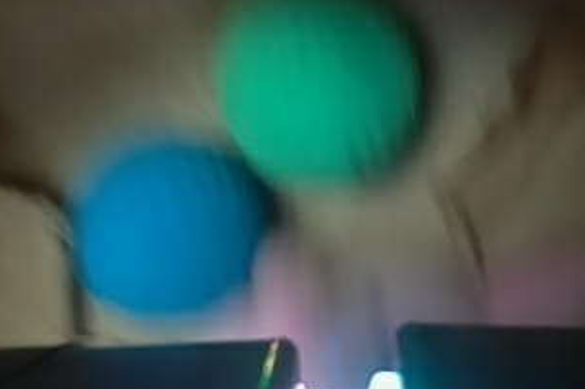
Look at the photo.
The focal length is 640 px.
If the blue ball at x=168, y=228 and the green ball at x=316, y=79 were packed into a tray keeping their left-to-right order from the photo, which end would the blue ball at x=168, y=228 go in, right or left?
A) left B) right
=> A
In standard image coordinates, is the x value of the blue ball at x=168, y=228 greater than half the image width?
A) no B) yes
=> A
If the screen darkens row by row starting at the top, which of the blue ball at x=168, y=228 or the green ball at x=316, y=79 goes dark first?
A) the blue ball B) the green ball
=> B
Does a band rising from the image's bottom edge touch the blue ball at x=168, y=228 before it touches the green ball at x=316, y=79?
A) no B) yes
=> B
